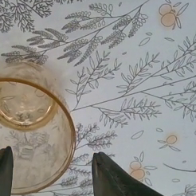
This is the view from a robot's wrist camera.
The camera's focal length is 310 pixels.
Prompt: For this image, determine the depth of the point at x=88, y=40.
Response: The camera is 23.3 centimeters from the point at x=88, y=40.

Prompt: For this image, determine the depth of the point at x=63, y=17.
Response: The camera is 22.5 centimeters from the point at x=63, y=17.

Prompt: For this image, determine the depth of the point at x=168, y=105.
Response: The camera is 25.9 centimeters from the point at x=168, y=105.

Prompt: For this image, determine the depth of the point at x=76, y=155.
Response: The camera is 26.5 centimeters from the point at x=76, y=155.

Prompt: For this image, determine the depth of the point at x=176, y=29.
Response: The camera is 23.8 centimeters from the point at x=176, y=29.

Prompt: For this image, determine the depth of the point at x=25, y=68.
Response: The camera is 22.4 centimeters from the point at x=25, y=68.

